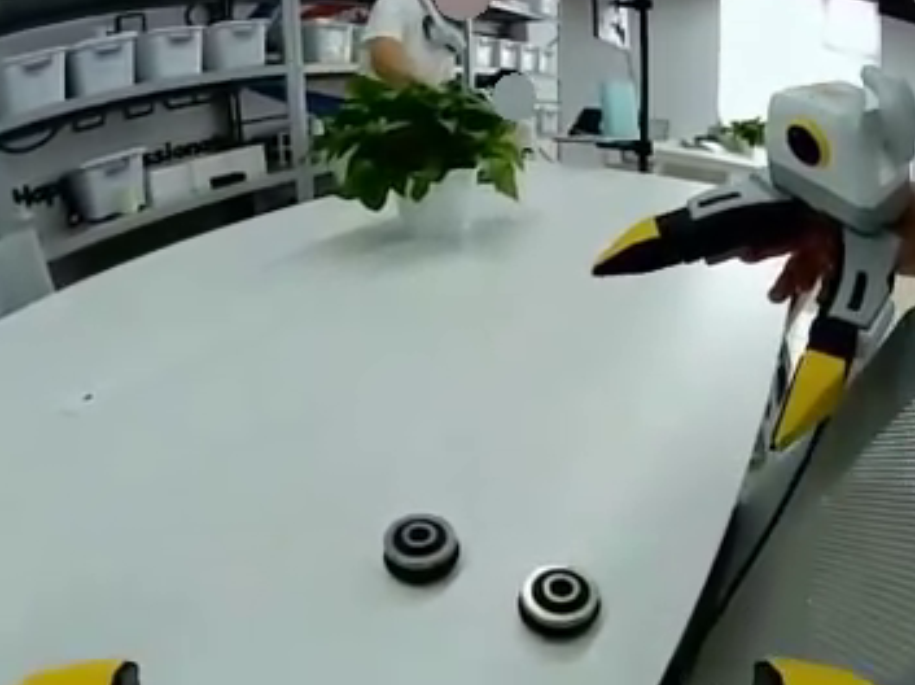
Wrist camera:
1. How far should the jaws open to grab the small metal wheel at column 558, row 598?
~4.2 cm
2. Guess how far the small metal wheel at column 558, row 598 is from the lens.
~27.3 cm
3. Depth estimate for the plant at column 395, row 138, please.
~81.1 cm
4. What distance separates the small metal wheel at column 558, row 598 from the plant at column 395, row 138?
~79.0 cm
